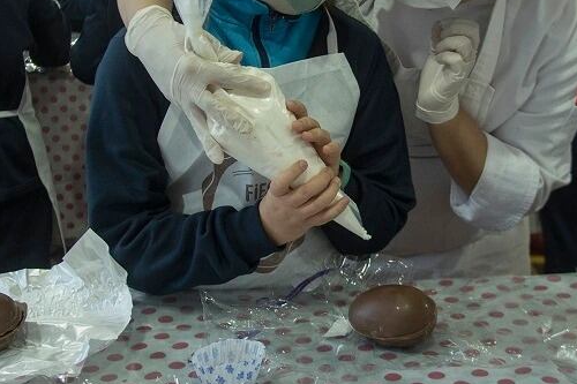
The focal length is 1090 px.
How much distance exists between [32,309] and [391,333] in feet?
1.75

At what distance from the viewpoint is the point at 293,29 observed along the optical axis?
5.93 ft

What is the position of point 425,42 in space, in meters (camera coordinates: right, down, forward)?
(0.26, -0.29, 2.07)

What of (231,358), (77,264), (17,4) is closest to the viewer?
(231,358)

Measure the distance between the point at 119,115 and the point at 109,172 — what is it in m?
0.09

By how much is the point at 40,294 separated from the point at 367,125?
23.3 inches

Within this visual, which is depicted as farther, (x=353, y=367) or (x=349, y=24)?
(x=349, y=24)

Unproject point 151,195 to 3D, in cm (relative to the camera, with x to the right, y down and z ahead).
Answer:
(-21, 0, 172)

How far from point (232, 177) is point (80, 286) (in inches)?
11.4

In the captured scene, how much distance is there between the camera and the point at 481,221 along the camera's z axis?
2.08 metres

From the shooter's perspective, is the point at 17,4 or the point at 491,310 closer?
the point at 491,310

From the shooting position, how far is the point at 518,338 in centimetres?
159

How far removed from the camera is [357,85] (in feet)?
5.91

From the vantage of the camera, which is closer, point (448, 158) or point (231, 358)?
point (231, 358)

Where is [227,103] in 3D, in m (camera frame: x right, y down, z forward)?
(-0.08, -0.12, 1.52)

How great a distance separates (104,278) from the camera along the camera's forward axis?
172 cm

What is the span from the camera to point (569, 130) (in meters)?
2.08

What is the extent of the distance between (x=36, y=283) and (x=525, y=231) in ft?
3.68

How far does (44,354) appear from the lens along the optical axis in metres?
1.49

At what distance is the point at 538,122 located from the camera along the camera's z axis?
206 cm

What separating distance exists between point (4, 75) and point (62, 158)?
71cm

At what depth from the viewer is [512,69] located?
2027 millimetres

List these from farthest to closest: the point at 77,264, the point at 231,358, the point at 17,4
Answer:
the point at 17,4 → the point at 77,264 → the point at 231,358
